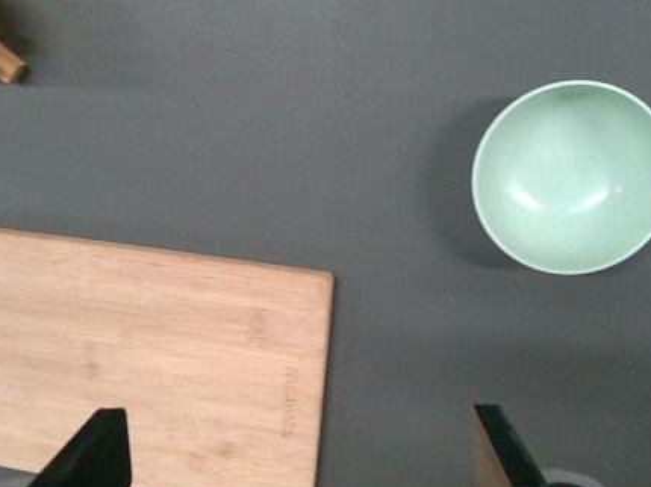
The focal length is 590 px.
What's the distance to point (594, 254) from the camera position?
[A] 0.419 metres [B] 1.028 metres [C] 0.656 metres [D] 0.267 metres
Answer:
A
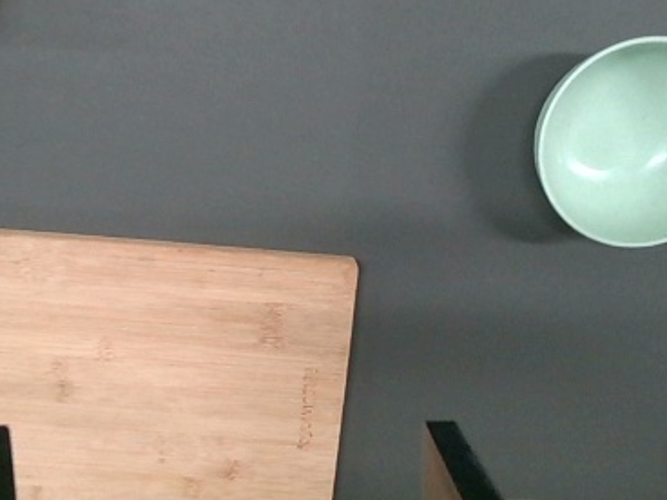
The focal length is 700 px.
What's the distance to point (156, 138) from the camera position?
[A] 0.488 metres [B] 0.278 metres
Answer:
A
